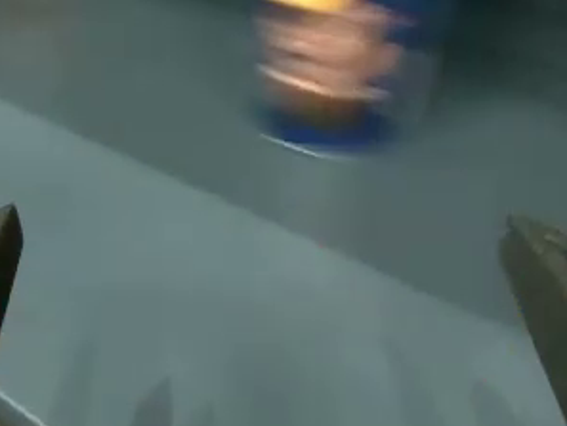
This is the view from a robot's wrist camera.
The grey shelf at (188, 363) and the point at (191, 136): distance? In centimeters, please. It comes to 12.8 centimeters.
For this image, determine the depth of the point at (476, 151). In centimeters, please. Close to 29.9 centimeters.
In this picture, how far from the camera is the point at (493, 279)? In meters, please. The point at (493, 279) sits about 0.241 meters away.
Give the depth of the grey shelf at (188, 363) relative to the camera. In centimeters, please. 20.4 centimeters or so.
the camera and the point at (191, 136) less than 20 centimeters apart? No.
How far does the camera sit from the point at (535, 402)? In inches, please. It's about 8.0 inches away.
